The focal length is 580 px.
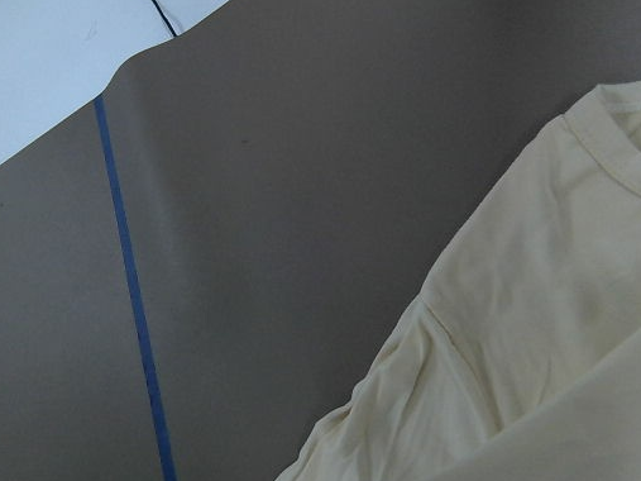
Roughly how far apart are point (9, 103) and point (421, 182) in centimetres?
60.7

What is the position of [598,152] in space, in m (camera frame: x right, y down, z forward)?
(0.140, -0.044, 0.298)

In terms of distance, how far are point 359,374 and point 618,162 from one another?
176 millimetres

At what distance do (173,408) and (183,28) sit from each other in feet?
1.314

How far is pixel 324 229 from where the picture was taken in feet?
1.199

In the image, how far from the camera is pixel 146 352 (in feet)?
1.351

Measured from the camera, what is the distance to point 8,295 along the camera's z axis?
495 mm

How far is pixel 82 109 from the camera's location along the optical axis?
1.637ft

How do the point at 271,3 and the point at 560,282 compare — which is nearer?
the point at 560,282

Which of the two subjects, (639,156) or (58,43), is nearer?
(639,156)

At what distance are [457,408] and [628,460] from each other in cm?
8.1

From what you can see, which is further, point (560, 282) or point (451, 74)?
point (451, 74)

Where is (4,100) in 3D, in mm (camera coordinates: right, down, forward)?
(-399, -176, 735)

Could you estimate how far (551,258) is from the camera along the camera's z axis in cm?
30.0

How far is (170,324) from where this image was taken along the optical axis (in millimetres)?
407

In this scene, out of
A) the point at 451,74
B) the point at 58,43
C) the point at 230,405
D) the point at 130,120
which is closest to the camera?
the point at 451,74

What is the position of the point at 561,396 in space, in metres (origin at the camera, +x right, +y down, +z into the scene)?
(0.111, 0.072, 0.270)

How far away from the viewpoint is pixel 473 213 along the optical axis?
1.066 ft

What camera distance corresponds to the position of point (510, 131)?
1.064 feet

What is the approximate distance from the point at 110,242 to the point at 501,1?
0.320m

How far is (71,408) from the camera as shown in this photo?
0.434 metres

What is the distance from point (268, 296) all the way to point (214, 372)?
6.3cm

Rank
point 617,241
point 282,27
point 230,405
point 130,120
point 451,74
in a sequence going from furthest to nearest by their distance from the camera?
point 130,120 > point 282,27 > point 230,405 > point 451,74 > point 617,241
